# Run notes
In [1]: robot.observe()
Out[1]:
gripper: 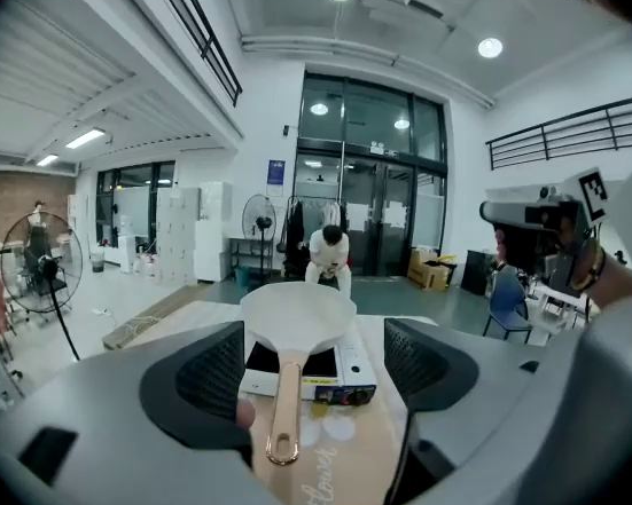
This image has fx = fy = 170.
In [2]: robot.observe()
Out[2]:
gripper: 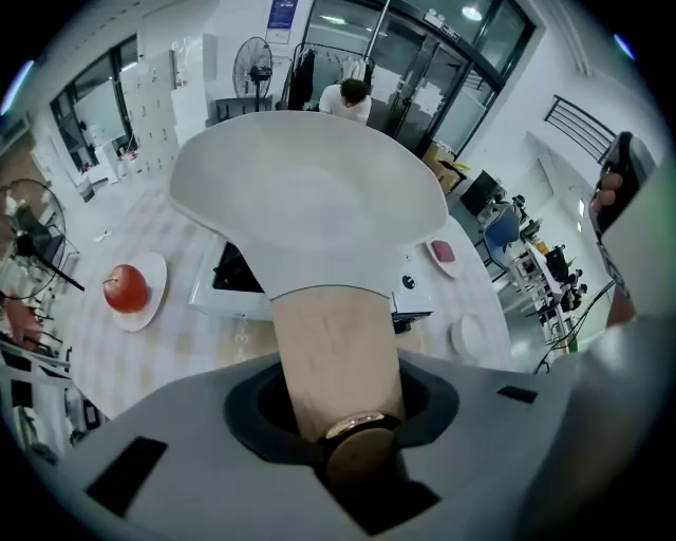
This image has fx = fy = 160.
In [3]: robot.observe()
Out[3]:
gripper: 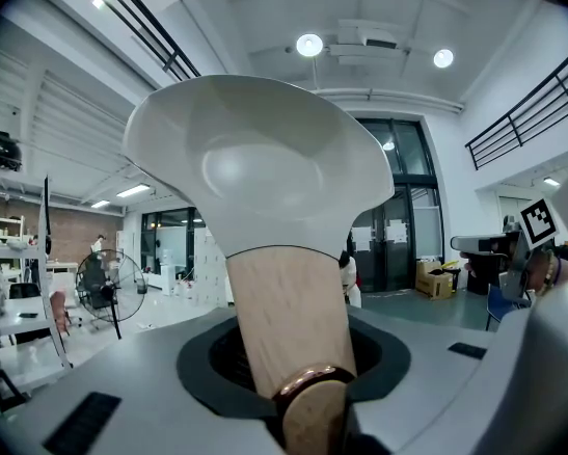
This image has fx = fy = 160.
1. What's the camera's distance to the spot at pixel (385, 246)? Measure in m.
3.40 m from the camera.
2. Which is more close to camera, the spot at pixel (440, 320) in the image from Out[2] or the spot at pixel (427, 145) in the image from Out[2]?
The nearer one is the spot at pixel (440, 320) in the image from Out[2].
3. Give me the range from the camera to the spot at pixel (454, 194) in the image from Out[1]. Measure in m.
Somewhere near 3.36 m.
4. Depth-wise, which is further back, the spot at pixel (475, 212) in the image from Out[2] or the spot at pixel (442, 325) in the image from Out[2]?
The spot at pixel (475, 212) in the image from Out[2] is further away.
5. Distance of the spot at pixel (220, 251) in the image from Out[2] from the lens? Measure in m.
Roughly 0.19 m from the viewpoint.
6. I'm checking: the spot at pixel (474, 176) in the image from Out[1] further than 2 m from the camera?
yes
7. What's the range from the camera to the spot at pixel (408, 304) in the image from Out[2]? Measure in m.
The spot at pixel (408, 304) in the image from Out[2] sits about 0.22 m away.
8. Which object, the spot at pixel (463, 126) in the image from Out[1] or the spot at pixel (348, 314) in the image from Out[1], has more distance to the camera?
My answer is the spot at pixel (463, 126) in the image from Out[1].
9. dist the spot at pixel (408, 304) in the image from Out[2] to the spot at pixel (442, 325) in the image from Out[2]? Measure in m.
0.18 m
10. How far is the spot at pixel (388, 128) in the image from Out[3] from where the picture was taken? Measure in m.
About 3.68 m.
